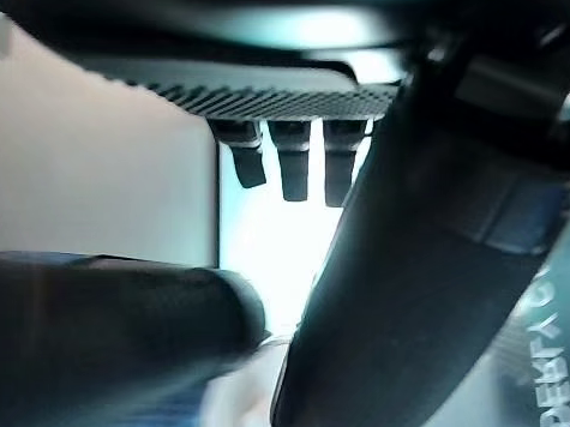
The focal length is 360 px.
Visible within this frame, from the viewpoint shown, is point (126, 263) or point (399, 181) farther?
point (126, 263)

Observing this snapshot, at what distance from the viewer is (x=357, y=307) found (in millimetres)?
61

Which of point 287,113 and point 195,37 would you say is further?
point 287,113

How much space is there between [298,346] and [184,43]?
0.060 metres

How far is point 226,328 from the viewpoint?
12.1 cm

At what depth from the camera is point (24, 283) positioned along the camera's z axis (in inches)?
3.07

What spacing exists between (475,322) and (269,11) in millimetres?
55

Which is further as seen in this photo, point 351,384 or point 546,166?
point 351,384

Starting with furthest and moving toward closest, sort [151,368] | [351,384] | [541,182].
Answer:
[151,368] → [351,384] → [541,182]

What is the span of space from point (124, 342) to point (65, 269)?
2.1 centimetres

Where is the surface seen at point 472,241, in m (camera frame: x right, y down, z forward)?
(0.027, 0.004, 0.051)

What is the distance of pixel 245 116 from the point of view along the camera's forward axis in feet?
0.316

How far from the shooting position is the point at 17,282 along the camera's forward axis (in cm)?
7.8

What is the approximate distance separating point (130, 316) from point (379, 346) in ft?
0.207

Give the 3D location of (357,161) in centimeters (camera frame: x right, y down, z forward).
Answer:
(2.7, -1.9, 13.4)

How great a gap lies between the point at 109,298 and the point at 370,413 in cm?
6.5

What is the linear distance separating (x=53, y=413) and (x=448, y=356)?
0.264 ft

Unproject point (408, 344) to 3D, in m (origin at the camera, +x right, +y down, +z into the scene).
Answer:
(0.021, 0.023, 0.059)

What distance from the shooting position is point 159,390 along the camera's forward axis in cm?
11.1

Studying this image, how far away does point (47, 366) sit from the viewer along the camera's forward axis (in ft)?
0.242

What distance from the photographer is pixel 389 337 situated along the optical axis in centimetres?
6.0

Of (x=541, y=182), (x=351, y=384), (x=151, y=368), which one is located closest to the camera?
(x=541, y=182)

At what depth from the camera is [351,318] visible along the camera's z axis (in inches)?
2.45
